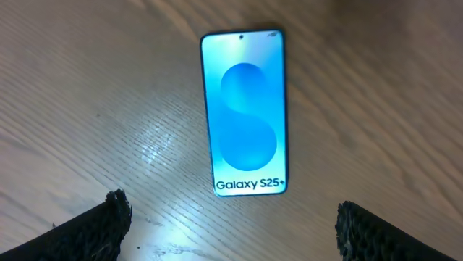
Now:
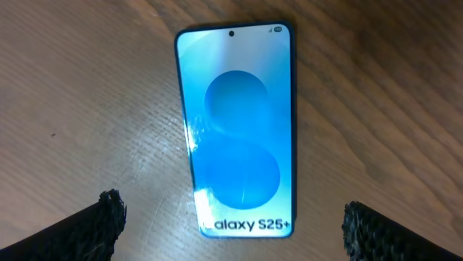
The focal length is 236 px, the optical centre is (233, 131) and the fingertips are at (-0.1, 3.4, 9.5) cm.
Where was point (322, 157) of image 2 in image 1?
[306, 129]
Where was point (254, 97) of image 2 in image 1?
[256, 82]
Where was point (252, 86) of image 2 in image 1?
[255, 74]
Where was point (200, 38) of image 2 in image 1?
[218, 40]
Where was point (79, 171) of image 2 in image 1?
[116, 145]
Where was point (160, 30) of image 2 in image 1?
[188, 34]
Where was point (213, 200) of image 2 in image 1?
[224, 164]
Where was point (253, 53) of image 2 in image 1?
[256, 50]
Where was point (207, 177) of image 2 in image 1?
[220, 146]
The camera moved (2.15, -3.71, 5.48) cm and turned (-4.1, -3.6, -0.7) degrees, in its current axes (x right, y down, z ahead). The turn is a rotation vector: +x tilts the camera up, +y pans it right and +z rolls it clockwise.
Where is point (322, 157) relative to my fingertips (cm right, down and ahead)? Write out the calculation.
Match in image 1: (306, 129)
Lens distortion: small
Without the rotation = (306, 129) rotated by (4.1, 3.6, 0.7) degrees = (323, 113)
Disparity in y = 113 − 157 = -44 px
Pixels from centre = 113 − 131 = -18 px
Depth = (focal length × move down − pixels from centre × move ahead) ÷ disparity = (236 × (-3.71) − (-18) × 5.48) ÷ (-44) = (-875.56 − (-98.64)) ÷ (-44) = -776.92 ÷ (-44) = 17.7 cm
Right of the camera = (x − centre x) × depth ÷ focal length = (322 − 233) × 17.7 ÷ 236 = 6.7 cm
Down from the camera = (y − centre y) × depth ÷ focal length = (157 − 131) × 17.7 ÷ 236 = 1.9 cm
From the fingertips = (right, down, depth) − fingertips = (6.7, 1.9, 17.7) − (-0.1, 3.4, 9.5) = (6.8, -1.5, 8.2) cm
If I closed now, would that point be between the fingertips? no
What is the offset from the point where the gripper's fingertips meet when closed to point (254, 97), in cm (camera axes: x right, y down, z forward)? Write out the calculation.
Match in image 1: (256, 82)
Lens distortion: small
Without the rotation = (256, 82) rotated by (4.1, 3.6, 0.7) degrees = (272, 64)
Disparity in y = 64 − 97 = -33 px
Pixels from centre = 64 − 131 = -67 px
Depth = (focal length × move down − pixels from centre × move ahead) ÷ disparity = (236 × (-3.71) − (-67) × 5.48) ÷ (-33) = (-875.56 − (-367.16)) ÷ (-33) = -508.4 ÷ (-33) = 15.4 cm
Right of the camera = (x − centre x) × depth ÷ focal length = (254 − 233) × 15.4 ÷ 236 = 1.4 cm
Down from the camera = (y − centre y) × depth ÷ focal length = (97 − 131) × 15.4 ÷ 236 = -2.2 cm
From the fingertips = (right, down, depth) − fingertips = (1.4, -2.2, 15.4) − (-0.1, 3.4, 9.5) = (1.5, -5.6, 5.9) cm
If I closed now, would that point be between the fingertips? no
